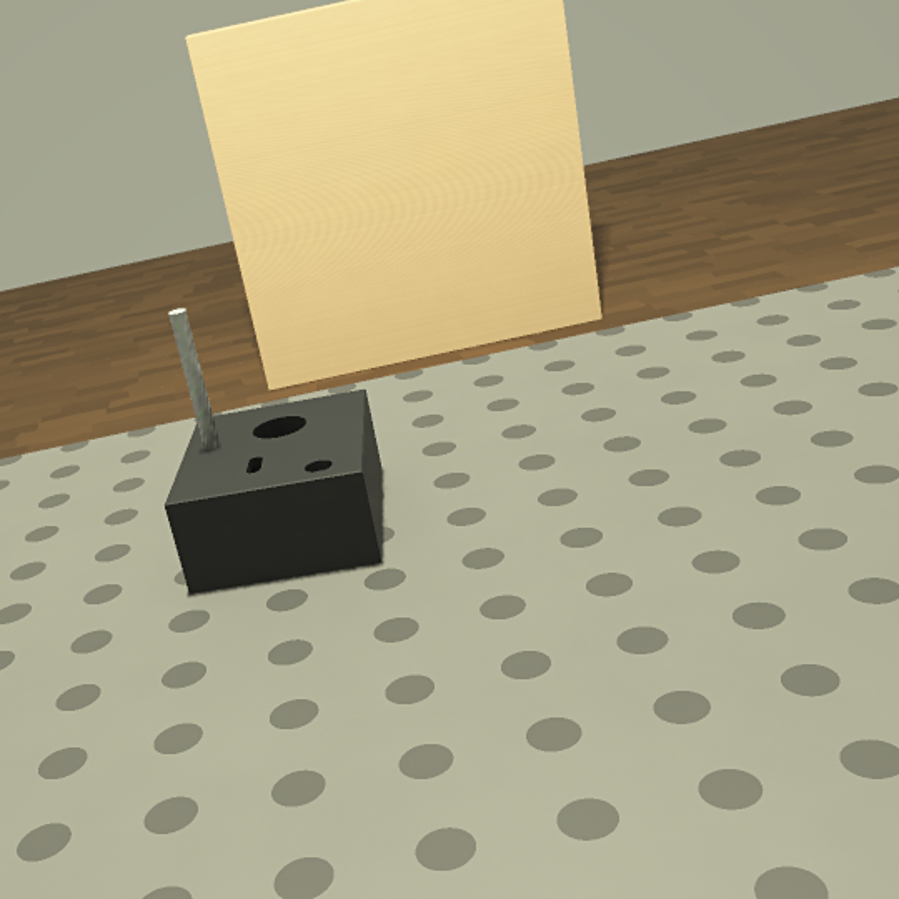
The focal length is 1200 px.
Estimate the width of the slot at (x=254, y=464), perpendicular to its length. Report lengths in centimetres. 0.5 centimetres.
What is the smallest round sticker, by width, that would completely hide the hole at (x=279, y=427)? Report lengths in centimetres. 2.1 centimetres.
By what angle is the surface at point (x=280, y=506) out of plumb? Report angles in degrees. 0°.
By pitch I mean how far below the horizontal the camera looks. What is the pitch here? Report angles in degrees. 23°.
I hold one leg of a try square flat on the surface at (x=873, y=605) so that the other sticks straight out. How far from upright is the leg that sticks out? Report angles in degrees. 0°.
